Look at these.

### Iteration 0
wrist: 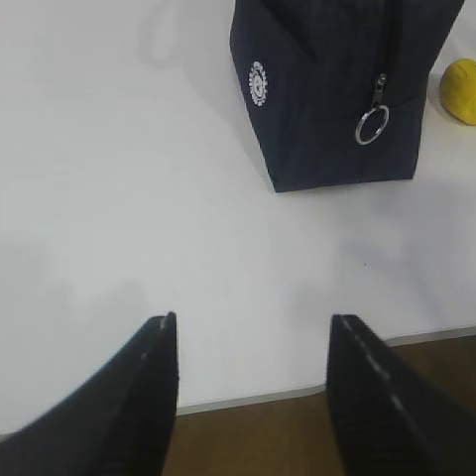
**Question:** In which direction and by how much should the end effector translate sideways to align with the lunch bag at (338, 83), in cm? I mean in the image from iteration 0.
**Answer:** right: 5.7 cm


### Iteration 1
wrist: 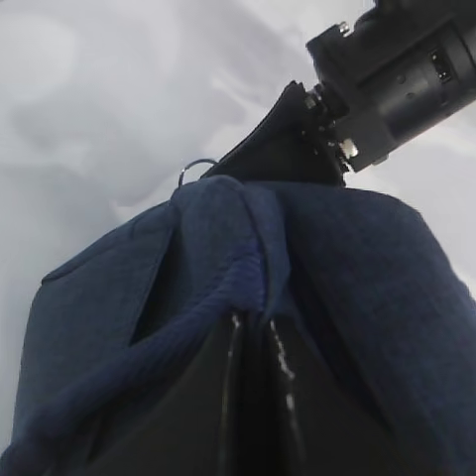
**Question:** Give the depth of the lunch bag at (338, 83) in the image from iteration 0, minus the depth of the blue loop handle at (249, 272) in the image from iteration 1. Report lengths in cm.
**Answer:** 20.7 cm

